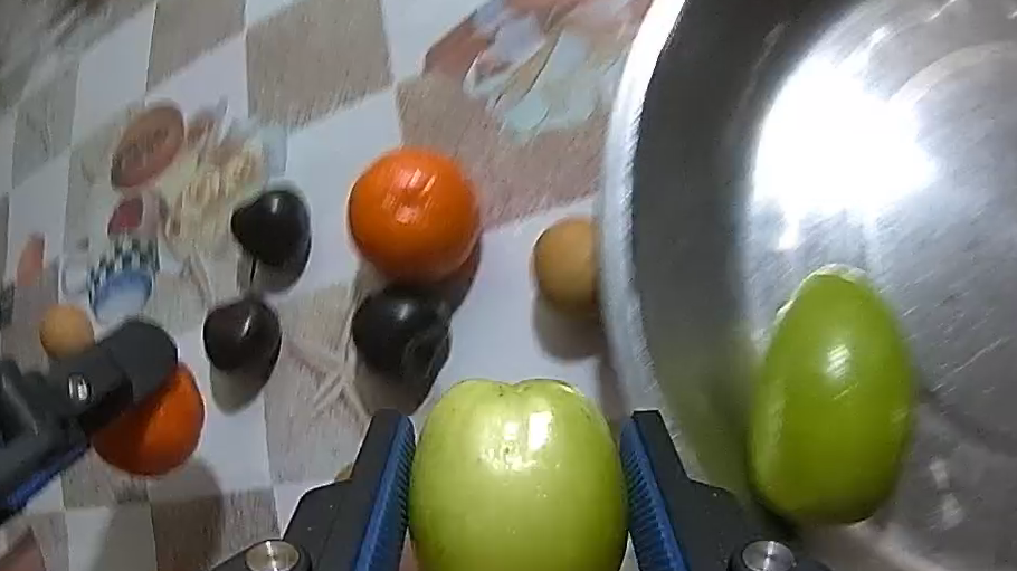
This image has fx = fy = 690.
Asked which side of the green fruit at pixel 838,386 the tangerine at pixel 410,209 is on, which answer would be a lie, right or left?
right
Rejecting the object shown higher in the frame, which of the green fruit at pixel 838,386 or the tangerine at pixel 410,209 would be chosen?
the green fruit
Dragging a cursor across the photo from the left edge to the right edge, which would it pass first, the tangerine at pixel 410,209 or the green fruit at pixel 838,386?
the tangerine
